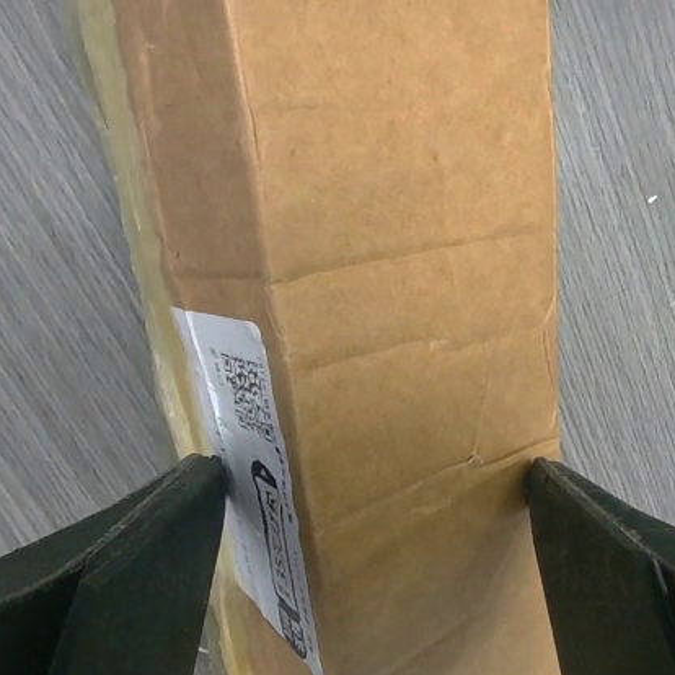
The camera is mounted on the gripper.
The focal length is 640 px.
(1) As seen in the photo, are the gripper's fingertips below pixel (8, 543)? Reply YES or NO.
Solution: NO
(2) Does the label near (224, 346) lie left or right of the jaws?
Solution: left
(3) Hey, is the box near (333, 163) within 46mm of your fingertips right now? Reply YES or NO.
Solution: NO
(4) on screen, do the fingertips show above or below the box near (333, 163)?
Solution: below
